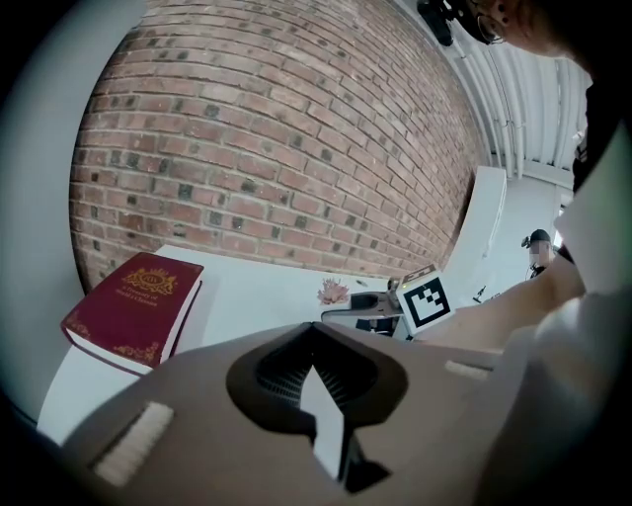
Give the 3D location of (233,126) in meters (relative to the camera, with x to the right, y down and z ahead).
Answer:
(-0.217, -0.338, 0.307)

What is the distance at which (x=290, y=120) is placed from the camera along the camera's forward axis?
0.352m

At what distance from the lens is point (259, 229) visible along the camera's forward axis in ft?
1.473

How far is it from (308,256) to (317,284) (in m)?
0.114

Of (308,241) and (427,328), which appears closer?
(427,328)

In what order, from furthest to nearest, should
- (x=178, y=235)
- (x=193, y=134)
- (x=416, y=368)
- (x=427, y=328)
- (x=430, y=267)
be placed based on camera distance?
(x=178, y=235), (x=193, y=134), (x=430, y=267), (x=427, y=328), (x=416, y=368)

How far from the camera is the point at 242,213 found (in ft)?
1.350

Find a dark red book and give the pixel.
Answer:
[133, 308]

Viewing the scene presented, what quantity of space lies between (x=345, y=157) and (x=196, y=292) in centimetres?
57.2

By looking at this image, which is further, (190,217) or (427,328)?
(190,217)

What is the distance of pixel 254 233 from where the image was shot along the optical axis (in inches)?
17.62

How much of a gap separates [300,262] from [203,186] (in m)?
0.399

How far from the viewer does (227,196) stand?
377 millimetres

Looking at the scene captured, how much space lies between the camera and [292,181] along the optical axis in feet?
1.410

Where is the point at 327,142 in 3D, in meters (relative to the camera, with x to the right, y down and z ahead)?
(0.045, -0.349, 0.418)

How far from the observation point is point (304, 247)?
1.753 ft

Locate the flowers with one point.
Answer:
(334, 290)

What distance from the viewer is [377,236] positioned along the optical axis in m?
0.659

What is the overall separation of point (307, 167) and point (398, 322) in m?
0.459
